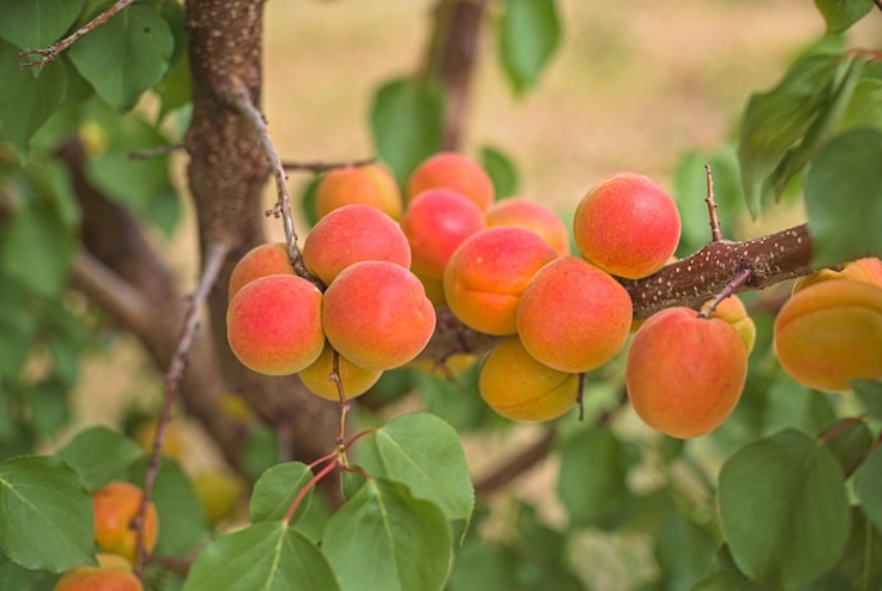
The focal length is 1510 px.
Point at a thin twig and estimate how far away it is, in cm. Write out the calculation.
Position in the image: (171, 387)
Edge pixels: (134, 570), (216, 243)
Size in pixels = √((216 − 134)² + (570 − 243)²) = 337 px
Actual size ≈ 15.1 cm
Distance = focal length × actual size ÷ size in pixels = 1510 × 15.1 ÷ 337 = 67.7 cm
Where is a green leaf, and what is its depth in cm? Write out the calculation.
Position in the image: (426, 461)
Edge pixels: (385, 425), (474, 507)
Size in pixels = √((474 − 385)² + (507 − 425)²) = 121 px
Actual size ≈ 4.5 cm
Distance = focal length × actual size ÷ size in pixels = 1510 × 4.5 ÷ 121 = 56.2 cm
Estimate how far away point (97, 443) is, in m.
0.69
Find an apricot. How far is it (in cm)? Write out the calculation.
Position in the image: (685, 371)
Edge pixels: (678, 437), (692, 309)
Size in pixels = √((692 − 678)² + (437 − 309)²) = 129 px
Actual size ≈ 4.7 cm
Distance = focal length × actual size ÷ size in pixels = 1510 × 4.7 ÷ 129 = 55.0 cm
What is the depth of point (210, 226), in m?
0.71
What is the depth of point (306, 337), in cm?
54.0
